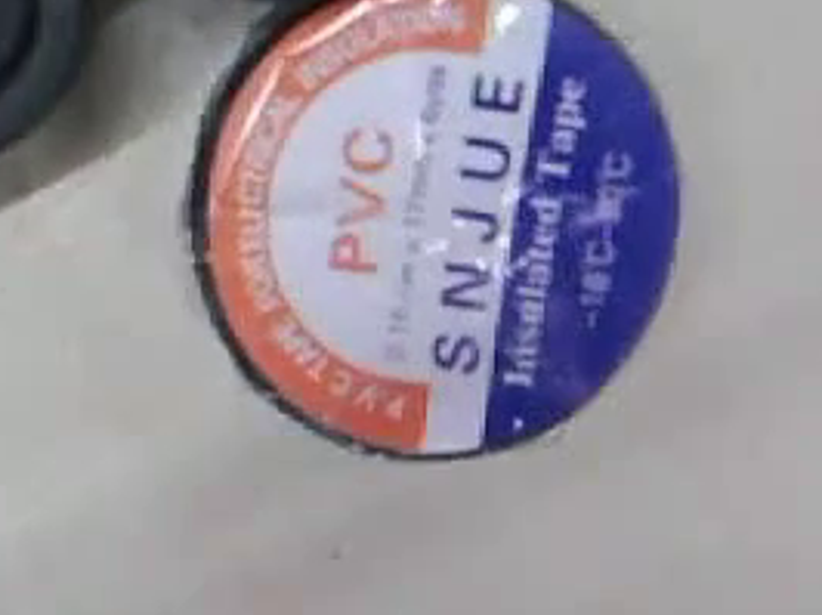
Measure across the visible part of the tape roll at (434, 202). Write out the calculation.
Real size ≈ 5.1 cm
Edges: (212, 307), (665, 126)
Size in the image = √((665 − 212)² + (307 − 126)²) = 488 px
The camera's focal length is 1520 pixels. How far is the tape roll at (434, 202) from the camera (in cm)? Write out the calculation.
Depth = focal length × real size ÷ size in the image = 1520 × 5.1 ÷ 488 = 15.9 cm
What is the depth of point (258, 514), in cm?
18.5
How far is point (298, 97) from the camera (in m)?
0.157
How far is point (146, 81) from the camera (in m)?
0.174
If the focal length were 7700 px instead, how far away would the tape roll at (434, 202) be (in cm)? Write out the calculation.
Depth = focal length × real size ÷ size in the image = 7700 × 5.1 ÷ 488 = 80.5 cm
